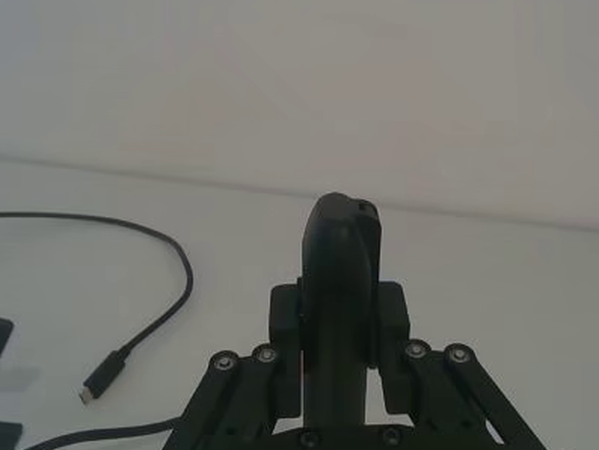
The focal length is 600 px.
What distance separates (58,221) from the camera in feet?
1.633

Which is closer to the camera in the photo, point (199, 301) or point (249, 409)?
point (249, 409)

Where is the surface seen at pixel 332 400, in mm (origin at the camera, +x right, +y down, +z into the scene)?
(9, 47, 161)

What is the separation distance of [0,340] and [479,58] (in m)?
0.406

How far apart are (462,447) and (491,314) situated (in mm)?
286

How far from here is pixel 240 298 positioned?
387mm

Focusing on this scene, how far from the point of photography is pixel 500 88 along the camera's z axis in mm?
497

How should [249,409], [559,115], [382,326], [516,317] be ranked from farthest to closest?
[559,115] → [516,317] → [382,326] → [249,409]

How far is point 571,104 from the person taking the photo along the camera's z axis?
490mm

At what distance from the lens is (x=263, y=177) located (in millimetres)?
600

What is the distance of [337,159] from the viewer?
0.571 metres

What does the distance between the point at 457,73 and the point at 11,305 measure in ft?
1.268

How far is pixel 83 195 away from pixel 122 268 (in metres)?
0.164

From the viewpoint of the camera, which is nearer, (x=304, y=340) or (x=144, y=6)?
(x=304, y=340)

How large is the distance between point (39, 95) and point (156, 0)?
180 millimetres

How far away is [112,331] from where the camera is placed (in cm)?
36.0

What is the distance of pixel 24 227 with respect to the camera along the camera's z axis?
0.490 meters

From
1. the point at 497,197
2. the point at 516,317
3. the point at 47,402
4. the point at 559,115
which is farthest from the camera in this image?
the point at 497,197

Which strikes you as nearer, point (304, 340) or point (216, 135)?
point (304, 340)

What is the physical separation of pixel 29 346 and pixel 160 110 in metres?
0.306

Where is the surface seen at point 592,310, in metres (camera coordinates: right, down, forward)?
(0.193, 0.056, 0.387)

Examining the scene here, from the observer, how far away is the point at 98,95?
0.603 meters

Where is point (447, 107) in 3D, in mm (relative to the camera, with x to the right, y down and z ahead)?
(131, -104, 518)
